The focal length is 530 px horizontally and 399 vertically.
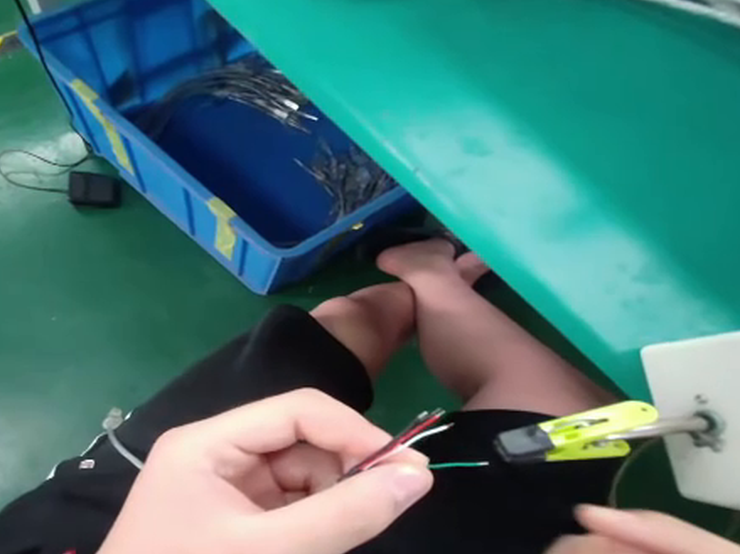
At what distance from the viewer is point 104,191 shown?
93.1cm

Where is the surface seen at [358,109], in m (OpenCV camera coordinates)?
(-0.008, -0.102, 0.269)

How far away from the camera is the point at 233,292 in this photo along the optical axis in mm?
927

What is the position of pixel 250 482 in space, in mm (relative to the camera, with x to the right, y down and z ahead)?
(-45, 102, 182)

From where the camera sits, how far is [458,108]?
11.27 inches

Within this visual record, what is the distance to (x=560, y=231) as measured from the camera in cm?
27.5

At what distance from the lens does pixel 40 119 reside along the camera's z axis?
97.8cm

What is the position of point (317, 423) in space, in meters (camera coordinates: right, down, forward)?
(-0.017, 0.064, 0.166)

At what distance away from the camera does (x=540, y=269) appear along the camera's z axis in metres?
0.263

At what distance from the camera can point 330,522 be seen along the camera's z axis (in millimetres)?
144

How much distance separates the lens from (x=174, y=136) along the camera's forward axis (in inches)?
38.97

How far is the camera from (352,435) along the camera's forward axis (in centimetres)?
16.6
